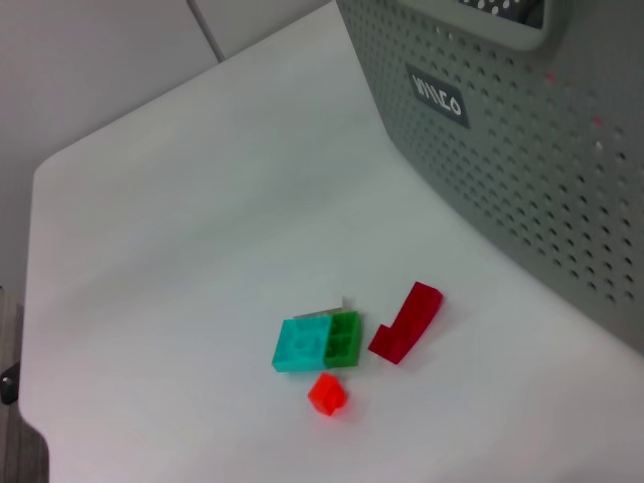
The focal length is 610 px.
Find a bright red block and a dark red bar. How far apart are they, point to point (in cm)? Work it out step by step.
Bright red block: at (328, 393), depth ≈ 31.3 cm
Dark red bar: at (408, 322), depth ≈ 32.9 cm
Difference in the image plane ≈ 5.5 cm
Depth difference = 32.9 - 31.3 = 1.6 cm
Total distance = √(difference in the image plane² + depth difference²) = √(5.5² + 1.6²) = 5.7 cm
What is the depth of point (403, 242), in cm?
38.8
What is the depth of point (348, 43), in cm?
61.3
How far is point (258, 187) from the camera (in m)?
0.495
